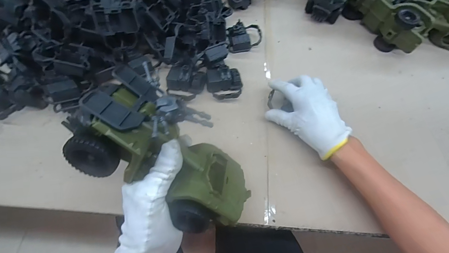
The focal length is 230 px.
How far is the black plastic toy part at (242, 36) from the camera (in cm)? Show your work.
Edges: (226, 36), (262, 36)
Real size ≈ 7.7 cm
Size in pixels = 262 - 226 = 36 px
Distance = focal length * real size / size in pixels = 230 * 7.7 / 36 = 49.2 cm
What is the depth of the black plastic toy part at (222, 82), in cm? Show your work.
Edges: (206, 83), (242, 83)
Real size ≈ 6.8 cm
Size in pixels = 242 - 206 = 36 px
Distance = focal length * real size / size in pixels = 230 * 6.8 / 36 = 43.4 cm
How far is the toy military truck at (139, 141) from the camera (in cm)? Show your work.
Edges: (85, 94), (236, 222)
Real size ≈ 20.2 cm
Size in pixels = sqrt((236 - 85)^2 + (222 - 94)^2) = 198 px
Distance = focal length * real size / size in pixels = 230 * 20.2 / 198 = 23.5 cm
